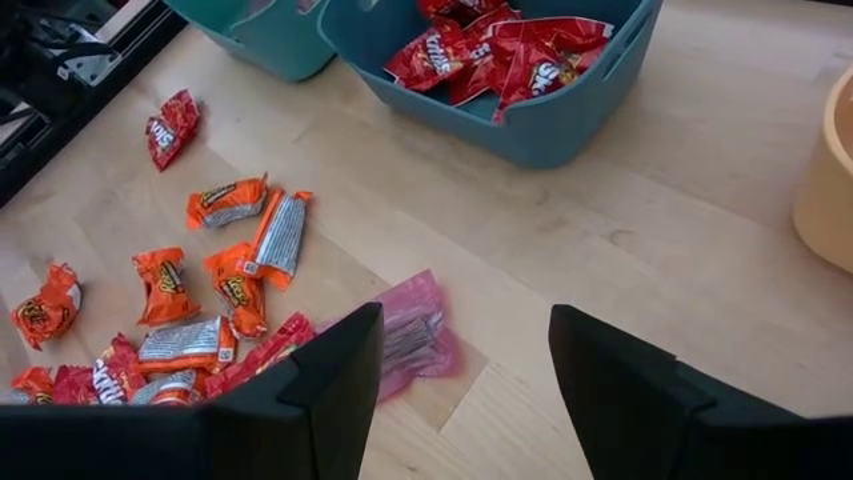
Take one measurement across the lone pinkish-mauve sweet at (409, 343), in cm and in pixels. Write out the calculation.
Physical size ≈ 5.6 cm
Edges: (393, 288), (420, 376)
Size in the image = sqrt((420 - 393)^2 + (376 - 288)^2) = 92 px
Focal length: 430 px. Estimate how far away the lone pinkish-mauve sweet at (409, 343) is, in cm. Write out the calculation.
Depth = focal length * physical size / size in the image = 430 * 5.6 / 92 = 26.2 cm
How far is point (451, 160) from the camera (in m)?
0.309
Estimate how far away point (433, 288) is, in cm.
26.1
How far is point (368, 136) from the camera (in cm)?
34.7
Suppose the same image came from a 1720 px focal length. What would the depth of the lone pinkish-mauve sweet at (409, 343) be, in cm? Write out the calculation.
Depth = focal length * physical size / size in the image = 1720 * 5.6 / 92 = 104.7 cm
